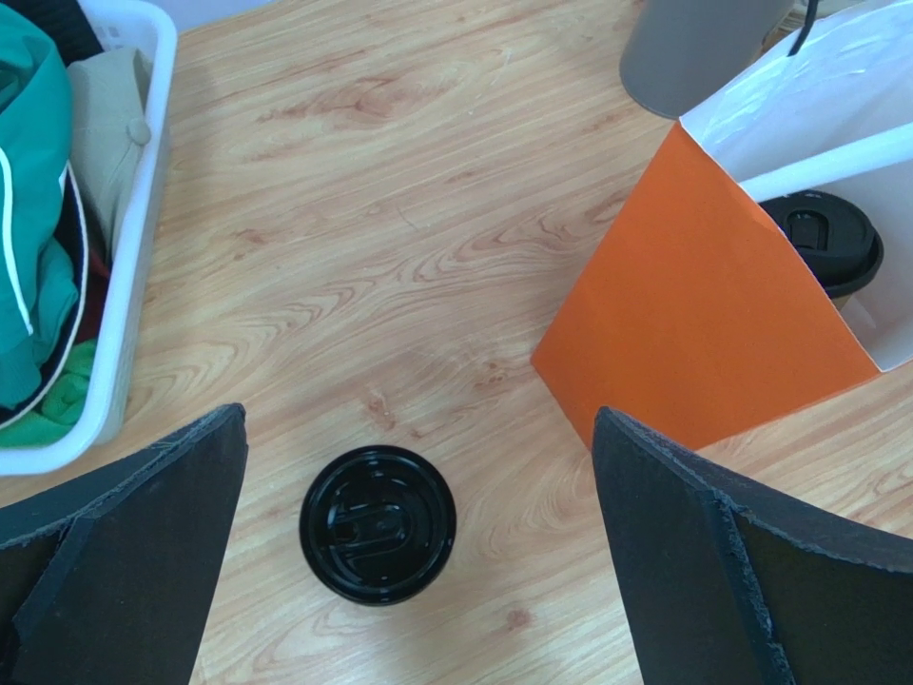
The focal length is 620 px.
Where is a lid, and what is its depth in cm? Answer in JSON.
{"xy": [377, 521], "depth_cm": 36.8}
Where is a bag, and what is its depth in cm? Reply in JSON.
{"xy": [702, 341], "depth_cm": 26.9}
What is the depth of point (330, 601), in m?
0.410
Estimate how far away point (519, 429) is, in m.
0.454
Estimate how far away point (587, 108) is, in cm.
56.0
